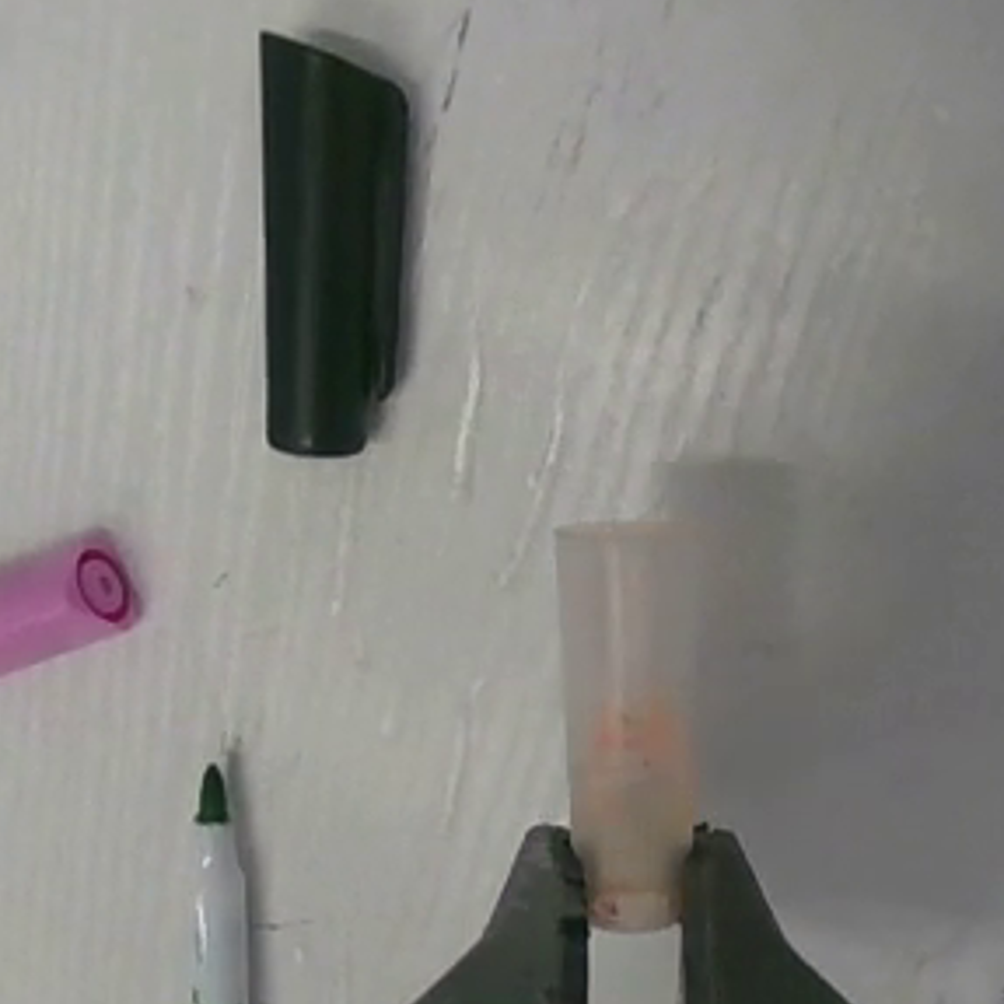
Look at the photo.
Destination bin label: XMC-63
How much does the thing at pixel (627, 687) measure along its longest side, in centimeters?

4.2 centimeters

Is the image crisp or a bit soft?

A bit soft

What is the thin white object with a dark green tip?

A marker pen

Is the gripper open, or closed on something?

Closed on something

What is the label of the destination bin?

XMC-63

